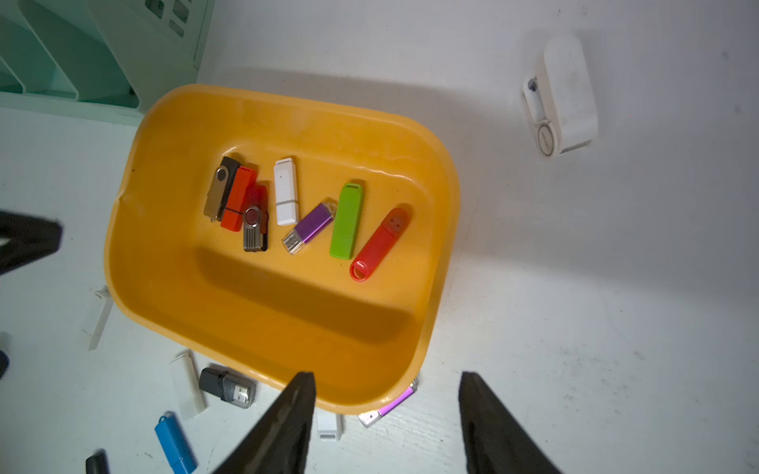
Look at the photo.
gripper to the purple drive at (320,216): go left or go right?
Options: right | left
left
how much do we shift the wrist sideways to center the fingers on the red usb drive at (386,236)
0.4 centimetres to the right
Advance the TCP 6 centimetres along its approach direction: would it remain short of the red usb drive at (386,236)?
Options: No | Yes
Yes
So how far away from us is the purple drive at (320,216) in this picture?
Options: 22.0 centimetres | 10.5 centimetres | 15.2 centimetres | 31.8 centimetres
22.0 centimetres
